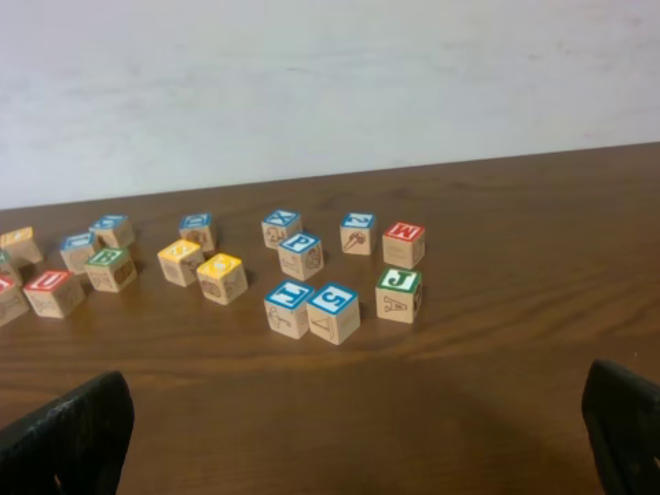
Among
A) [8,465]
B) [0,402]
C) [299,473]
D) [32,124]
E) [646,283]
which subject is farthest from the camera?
[32,124]

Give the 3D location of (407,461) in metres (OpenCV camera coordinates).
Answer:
(0.045, 0.122, 0.253)

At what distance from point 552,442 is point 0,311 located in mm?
440

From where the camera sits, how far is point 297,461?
0.26 m

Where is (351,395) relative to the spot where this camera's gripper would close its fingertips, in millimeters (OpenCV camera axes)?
(11, 64, 203)

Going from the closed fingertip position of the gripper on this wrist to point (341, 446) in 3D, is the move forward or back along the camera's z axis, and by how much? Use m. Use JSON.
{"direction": "forward", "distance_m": 0.172}

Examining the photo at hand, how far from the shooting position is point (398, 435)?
0.881ft

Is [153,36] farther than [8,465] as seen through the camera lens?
Yes

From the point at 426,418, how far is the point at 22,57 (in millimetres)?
589

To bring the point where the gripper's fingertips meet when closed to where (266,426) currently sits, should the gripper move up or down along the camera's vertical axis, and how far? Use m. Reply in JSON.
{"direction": "down", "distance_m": 0.079}

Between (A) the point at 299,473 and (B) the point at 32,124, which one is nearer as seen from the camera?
(A) the point at 299,473

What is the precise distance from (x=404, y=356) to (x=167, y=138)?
433mm

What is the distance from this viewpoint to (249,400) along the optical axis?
30.4 centimetres

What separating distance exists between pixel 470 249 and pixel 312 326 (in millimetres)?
181

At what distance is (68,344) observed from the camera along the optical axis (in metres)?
0.38

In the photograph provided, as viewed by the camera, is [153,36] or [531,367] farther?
[153,36]

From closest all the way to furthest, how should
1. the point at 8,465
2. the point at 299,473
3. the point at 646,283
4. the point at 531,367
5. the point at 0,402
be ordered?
the point at 8,465
the point at 299,473
the point at 531,367
the point at 0,402
the point at 646,283

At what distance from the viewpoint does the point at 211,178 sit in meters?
0.61

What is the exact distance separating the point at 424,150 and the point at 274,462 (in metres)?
0.46

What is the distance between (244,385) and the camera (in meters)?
0.32

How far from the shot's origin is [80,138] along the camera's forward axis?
580 millimetres

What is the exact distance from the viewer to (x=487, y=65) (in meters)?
0.55

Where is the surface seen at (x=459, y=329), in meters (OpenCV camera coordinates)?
(0.100, 0.063, 0.339)

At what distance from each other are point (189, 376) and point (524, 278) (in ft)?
0.94

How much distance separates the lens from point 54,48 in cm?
52.5

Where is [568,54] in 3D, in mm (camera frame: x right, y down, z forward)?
(300, -243, 544)

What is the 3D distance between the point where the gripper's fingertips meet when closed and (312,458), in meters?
0.19
